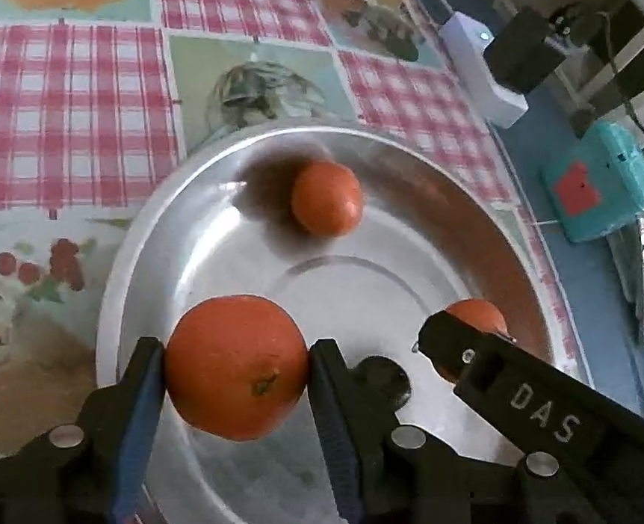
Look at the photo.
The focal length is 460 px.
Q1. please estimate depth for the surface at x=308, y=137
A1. 0.212 m

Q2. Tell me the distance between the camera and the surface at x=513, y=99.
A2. 0.354 m

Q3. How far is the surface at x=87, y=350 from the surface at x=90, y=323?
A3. 0.011 m

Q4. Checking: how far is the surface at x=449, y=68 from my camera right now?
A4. 0.370 m

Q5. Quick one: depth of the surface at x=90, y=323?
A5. 0.160 m

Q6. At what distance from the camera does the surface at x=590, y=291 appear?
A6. 0.345 m

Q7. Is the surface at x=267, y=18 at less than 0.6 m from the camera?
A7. Yes

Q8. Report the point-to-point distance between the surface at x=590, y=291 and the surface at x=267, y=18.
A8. 0.335 m

